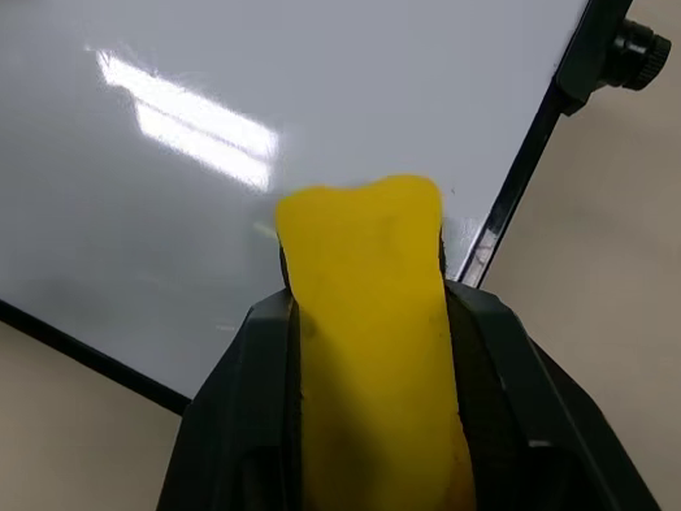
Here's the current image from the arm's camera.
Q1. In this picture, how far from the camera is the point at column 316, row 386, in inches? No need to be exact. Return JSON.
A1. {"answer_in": 3}

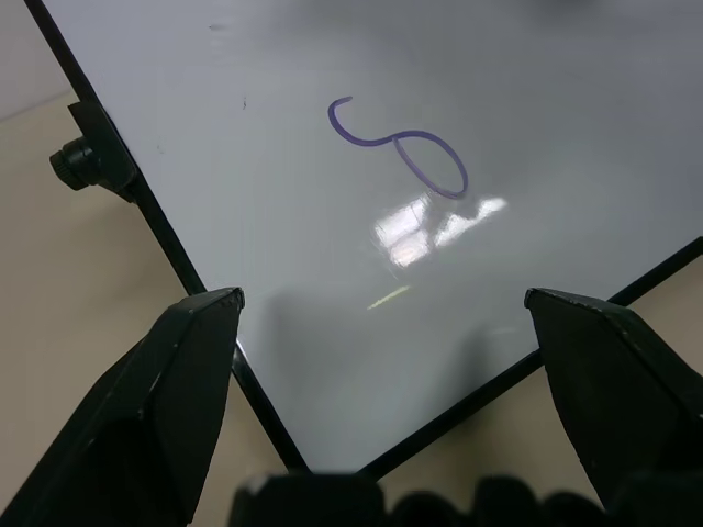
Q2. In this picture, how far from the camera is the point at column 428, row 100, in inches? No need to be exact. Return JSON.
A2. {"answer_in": 6}

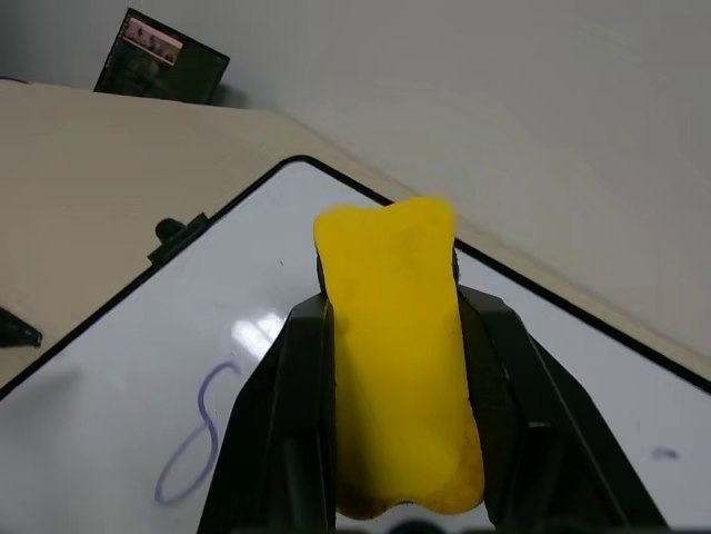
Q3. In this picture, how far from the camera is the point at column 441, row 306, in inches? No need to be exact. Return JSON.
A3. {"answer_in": 4}

